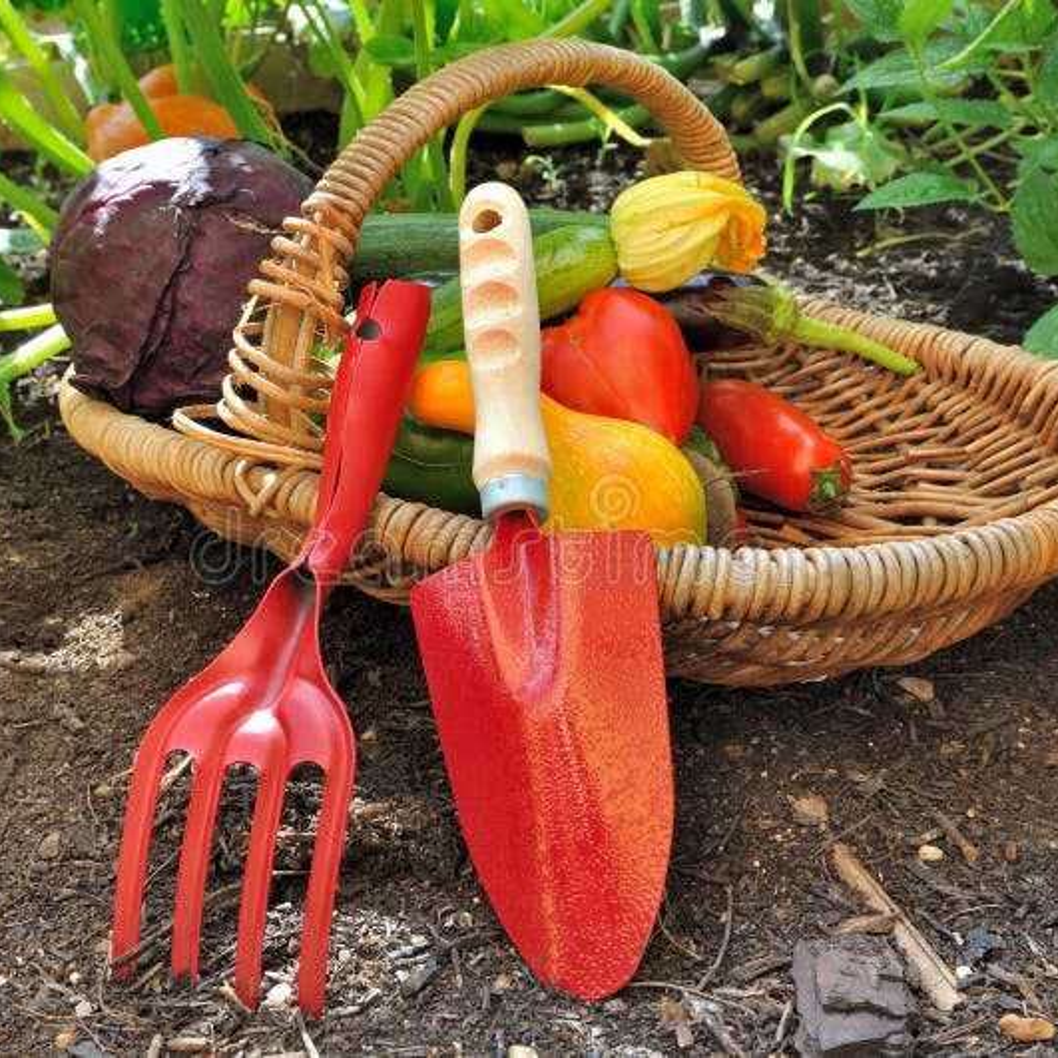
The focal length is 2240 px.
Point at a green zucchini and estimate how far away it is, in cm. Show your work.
Location: (435, 242)
Edge pixels: (353, 256), (602, 214)
Span in the image = √((602 − 353)² + (256 − 214)²) = 253 px
Actual span ≈ 11.2 cm
Distance = focal length × actual span ÷ span in the image = 2240 × 11.2 ÷ 253 = 99.2 cm
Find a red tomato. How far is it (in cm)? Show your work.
Location: (622, 363)
Edge pixels: (546, 327), (694, 405)
Span in the image = √((694 − 546)² + (405 − 327)²) = 167 px
Actual span ≈ 6.9 cm
Distance = focal length × actual span ÷ span in the image = 2240 × 6.9 ÷ 167 = 92.6 cm
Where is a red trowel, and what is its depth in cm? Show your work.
Location: (544, 662)
Edge pixels: (485, 184), (592, 997)
Span in the image = √((592 − 485)² + (997 − 184)²) = 820 px
Actual span ≈ 29.5 cm
Distance = focal length × actual span ÷ span in the image = 2240 × 29.5 ÷ 820 = 80.6 cm
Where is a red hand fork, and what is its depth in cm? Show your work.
Location: (277, 688)
Edge pixels: (188, 975), (397, 281)
Span in the image = √((397 − 188)² + (975 − 281)²) = 725 px
Actual span ≈ 25.8 cm
Distance = focal length × actual span ÷ span in the image = 2240 × 25.8 ÷ 725 = 79.7 cm
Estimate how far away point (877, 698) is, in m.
0.879
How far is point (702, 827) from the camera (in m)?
0.823
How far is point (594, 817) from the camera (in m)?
0.782
